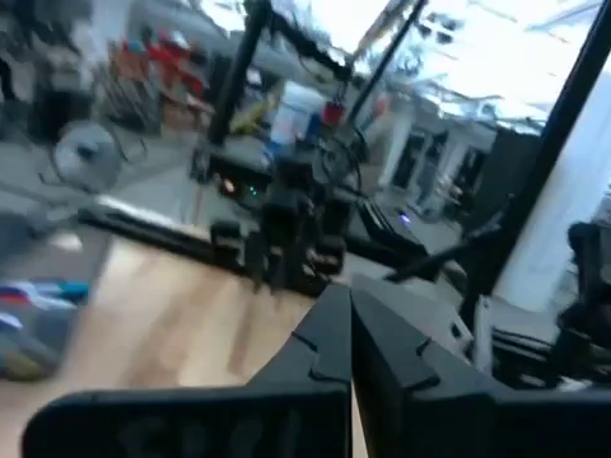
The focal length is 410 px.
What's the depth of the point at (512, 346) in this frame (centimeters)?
The depth is 79.5 centimeters.

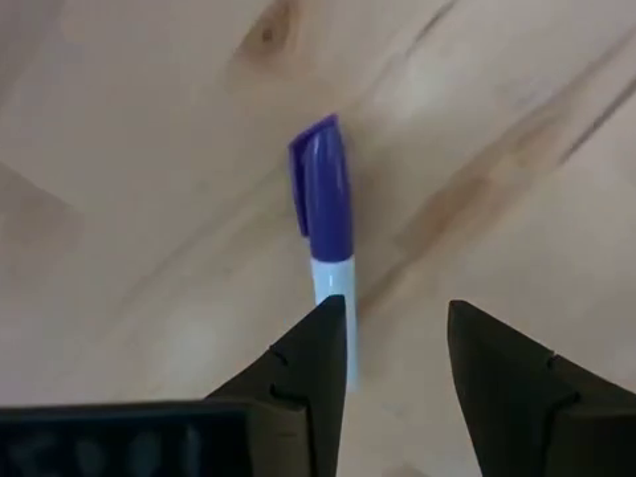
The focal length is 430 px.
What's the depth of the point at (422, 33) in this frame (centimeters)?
The depth is 10.6 centimeters.

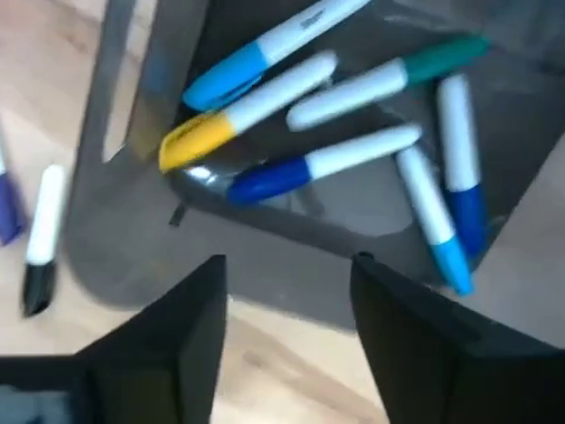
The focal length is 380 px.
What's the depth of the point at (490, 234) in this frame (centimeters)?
The depth is 20.7 centimeters.

